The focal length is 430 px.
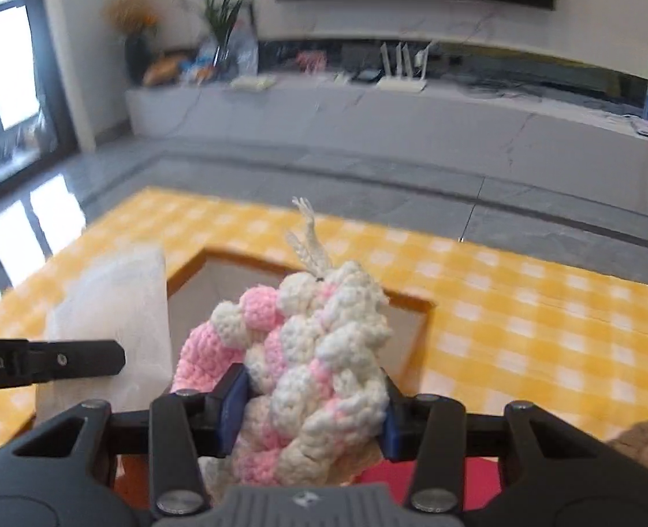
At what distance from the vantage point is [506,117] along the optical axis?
1426 mm

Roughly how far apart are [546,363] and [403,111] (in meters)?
1.418

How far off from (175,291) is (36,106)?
2.970 meters

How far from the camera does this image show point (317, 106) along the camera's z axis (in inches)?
69.49

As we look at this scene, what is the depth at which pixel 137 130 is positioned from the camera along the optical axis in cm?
237.3

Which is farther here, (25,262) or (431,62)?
(431,62)

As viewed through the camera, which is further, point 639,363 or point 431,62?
point 431,62

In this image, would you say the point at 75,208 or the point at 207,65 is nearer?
the point at 75,208

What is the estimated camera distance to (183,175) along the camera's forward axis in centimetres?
183.2

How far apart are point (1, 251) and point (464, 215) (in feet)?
6.103

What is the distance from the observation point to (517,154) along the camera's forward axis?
4.850ft

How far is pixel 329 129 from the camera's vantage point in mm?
1804

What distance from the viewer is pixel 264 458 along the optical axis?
10.2cm

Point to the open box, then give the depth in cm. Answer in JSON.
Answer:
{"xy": [411, 304], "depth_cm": 29.7}

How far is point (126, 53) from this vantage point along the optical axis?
6.979ft

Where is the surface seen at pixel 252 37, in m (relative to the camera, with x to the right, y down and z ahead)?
(-0.350, -1.131, 1.936)

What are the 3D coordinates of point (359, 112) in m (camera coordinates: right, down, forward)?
(0.148, -0.616, 1.697)

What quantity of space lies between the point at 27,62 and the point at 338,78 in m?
2.119
